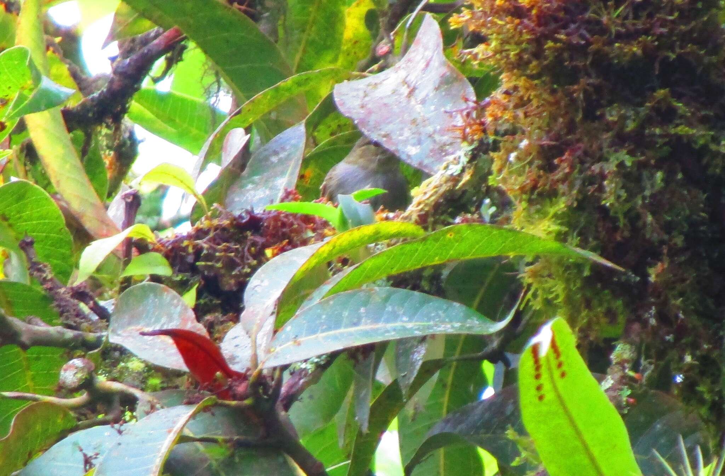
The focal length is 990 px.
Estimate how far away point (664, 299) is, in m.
0.588
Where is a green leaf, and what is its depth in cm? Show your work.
Location: (457, 250)
Edge pixels: (328, 291), (615, 265)
Size in the image = sqrt((615 - 328)^2 + (291 - 265)^2) = 288 px
Physical size ≈ 16.0 cm
Depth = focal length * physical size / size in the image = 990 * 16.0 / 288 = 55.0 cm
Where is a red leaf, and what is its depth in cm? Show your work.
Location: (199, 356)
Edge pixels: (157, 329), (231, 378)
Size in the image = sqrt((231 - 157)^2 + (378 - 329)^2) = 89 px
Physical size ≈ 5.2 cm
Depth = focal length * physical size / size in the image = 990 * 5.2 / 89 = 57.8 cm
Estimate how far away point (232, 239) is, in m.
0.705
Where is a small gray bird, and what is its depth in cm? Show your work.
Location: (368, 175)
Edge pixels: (330, 169), (406, 183)
Size in the image = sqrt((406 - 330)^2 + (183 - 169)^2) = 77 px
Physical size ≈ 5.7 cm
Depth = focal length * physical size / size in the image = 990 * 5.7 / 77 = 73.3 cm
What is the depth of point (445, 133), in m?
0.647
